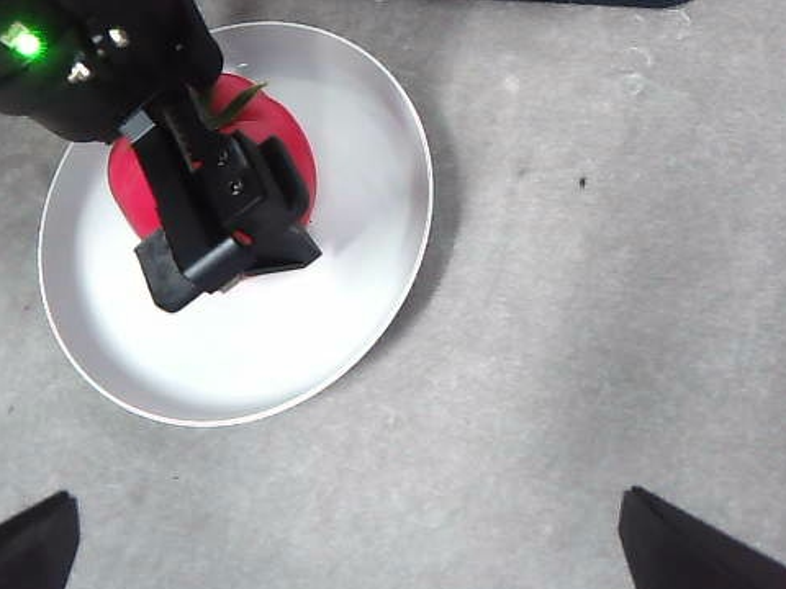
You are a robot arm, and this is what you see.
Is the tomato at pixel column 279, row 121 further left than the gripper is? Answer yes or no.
Yes

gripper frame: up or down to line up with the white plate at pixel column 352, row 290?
Down

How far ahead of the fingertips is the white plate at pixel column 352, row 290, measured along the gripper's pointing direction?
~0.193 m

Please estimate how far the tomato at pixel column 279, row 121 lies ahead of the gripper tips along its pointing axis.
~0.173 m

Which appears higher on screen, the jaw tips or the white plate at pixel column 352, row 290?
The white plate at pixel column 352, row 290

